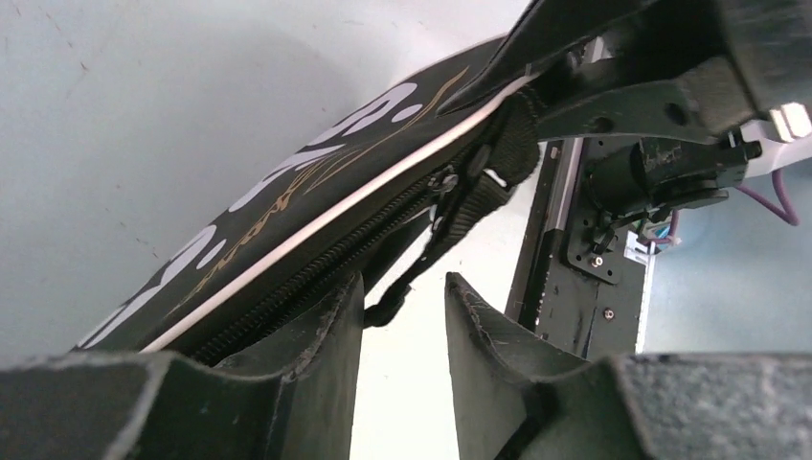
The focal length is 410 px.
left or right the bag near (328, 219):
Left.
